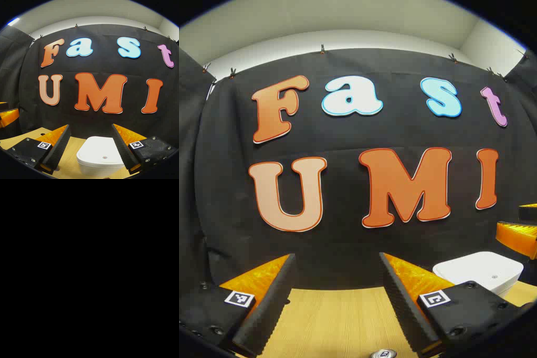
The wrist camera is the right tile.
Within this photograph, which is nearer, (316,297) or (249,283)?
(249,283)

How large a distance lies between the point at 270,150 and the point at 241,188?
209 mm

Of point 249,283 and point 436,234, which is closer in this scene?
point 249,283

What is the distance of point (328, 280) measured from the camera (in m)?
0.531

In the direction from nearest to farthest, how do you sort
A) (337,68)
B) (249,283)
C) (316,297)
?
(249,283) < (316,297) < (337,68)

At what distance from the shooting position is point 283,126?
21.32 inches

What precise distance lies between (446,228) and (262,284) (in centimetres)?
66.4

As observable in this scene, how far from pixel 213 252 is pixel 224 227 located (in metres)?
0.158

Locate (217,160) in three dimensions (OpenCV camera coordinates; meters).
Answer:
(-0.554, -0.092, 0.494)

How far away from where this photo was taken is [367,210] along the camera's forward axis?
0.543m

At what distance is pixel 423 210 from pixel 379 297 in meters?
0.436

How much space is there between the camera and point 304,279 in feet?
1.701

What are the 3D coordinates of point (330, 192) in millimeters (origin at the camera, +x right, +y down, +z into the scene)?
(-90, 49, 535)

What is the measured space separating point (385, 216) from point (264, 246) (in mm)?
461

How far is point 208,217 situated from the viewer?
44.8cm

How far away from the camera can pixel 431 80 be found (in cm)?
57.6

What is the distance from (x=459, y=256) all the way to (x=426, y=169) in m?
0.483

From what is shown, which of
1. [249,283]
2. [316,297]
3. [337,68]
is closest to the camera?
[249,283]

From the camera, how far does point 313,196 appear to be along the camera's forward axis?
1.743 feet

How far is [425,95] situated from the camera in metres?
0.575

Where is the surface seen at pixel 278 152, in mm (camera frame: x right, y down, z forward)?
(-277, -111, 536)

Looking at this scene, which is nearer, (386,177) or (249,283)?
(249,283)

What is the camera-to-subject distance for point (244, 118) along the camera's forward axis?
0.542 m
